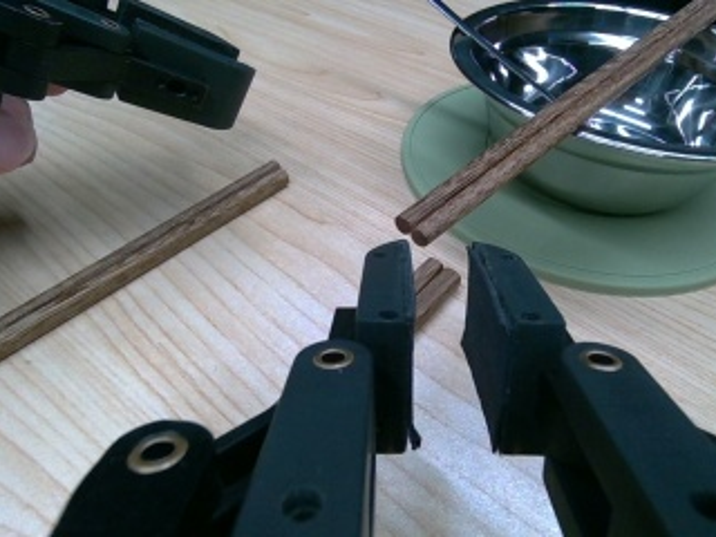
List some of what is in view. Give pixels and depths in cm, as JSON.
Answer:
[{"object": "round green mat", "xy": [643, 253], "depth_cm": 17.1}, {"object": "steel bowl", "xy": [699, 110], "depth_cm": 19.7}]

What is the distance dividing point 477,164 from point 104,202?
6.07 inches

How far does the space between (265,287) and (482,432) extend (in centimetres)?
8.5

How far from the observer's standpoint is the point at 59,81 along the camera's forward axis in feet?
0.440

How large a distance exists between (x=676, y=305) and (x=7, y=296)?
224 mm

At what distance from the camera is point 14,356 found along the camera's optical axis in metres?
0.151

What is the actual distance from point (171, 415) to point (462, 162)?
0.150 metres

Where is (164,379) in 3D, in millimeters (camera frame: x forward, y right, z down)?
(145, -55, 32)

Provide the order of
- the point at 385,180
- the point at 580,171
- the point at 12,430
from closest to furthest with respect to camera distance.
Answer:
the point at 12,430, the point at 580,171, the point at 385,180

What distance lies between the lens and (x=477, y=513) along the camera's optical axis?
11.6cm

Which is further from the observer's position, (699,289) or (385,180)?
(385,180)

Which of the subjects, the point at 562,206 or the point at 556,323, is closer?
the point at 556,323

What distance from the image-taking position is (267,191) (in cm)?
20.1

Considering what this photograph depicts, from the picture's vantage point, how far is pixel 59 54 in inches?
4.96

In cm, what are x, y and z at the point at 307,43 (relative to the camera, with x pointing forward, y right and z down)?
(31.2, -3.1, -14.3)

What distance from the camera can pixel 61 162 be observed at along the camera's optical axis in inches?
8.69

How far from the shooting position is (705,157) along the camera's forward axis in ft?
0.430

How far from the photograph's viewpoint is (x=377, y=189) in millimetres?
206
